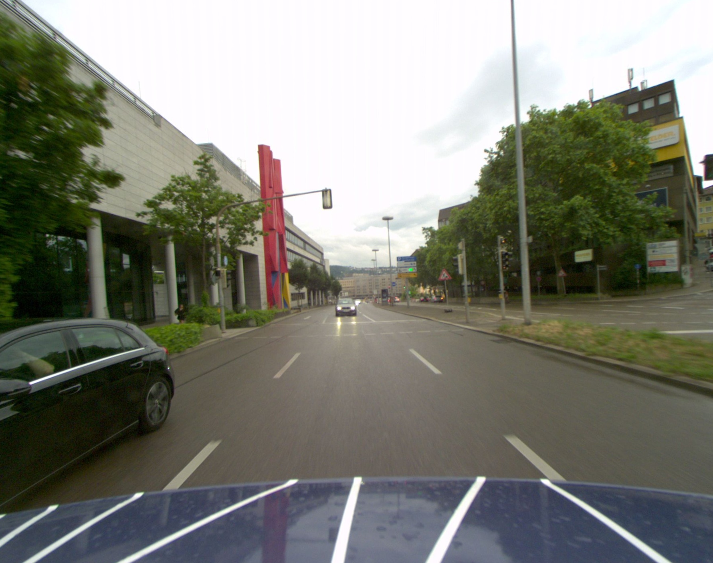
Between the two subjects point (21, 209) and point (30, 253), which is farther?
point (30, 253)

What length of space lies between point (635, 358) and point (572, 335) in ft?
11.3

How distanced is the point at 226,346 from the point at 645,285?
37.5 metres

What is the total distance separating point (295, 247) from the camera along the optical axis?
69991 mm

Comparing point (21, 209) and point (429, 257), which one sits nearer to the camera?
point (21, 209)

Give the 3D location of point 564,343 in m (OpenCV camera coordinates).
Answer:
(5.20, 1.55, 9.00)

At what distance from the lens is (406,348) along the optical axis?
10.8 m

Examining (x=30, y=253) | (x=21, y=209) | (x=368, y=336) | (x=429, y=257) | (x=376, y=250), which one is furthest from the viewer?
(x=376, y=250)

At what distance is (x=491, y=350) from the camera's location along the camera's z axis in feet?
31.2

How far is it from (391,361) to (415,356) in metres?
0.83

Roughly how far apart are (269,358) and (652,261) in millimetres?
36887

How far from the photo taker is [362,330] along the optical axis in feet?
54.3

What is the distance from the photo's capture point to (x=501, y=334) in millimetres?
11625

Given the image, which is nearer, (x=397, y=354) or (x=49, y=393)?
(x=49, y=393)

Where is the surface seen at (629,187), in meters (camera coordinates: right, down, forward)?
(23.37, -7.98, 31.30)

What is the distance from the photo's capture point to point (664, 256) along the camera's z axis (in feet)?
105

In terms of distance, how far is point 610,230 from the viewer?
97.7 ft

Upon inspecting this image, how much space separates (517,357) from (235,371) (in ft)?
21.4

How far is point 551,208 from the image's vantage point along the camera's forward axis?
30.2 metres

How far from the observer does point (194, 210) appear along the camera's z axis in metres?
21.3

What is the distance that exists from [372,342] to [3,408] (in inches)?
394

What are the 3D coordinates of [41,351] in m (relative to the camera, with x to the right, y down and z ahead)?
(-2.70, 0.61, 3.14)

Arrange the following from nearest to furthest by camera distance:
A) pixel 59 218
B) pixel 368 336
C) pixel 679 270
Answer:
pixel 59 218 → pixel 368 336 → pixel 679 270
